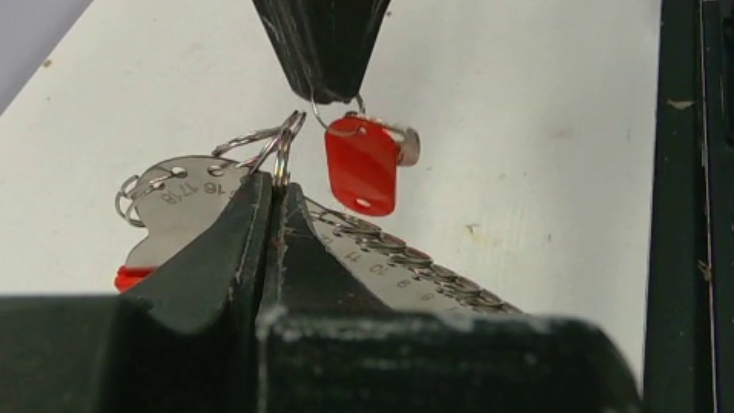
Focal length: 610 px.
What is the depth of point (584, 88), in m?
0.454
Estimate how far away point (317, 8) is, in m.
0.158
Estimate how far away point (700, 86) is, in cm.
42.8
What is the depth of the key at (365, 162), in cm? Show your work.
Actual span ≈ 2.8 cm
Edges: (351, 211), (378, 121)
Apparent span = √((378 - 351)² + (211 - 121)²) = 94 px
Distance from the camera = focal length · actual span / apparent span = 610 · 2.8 / 94 = 18.2 cm
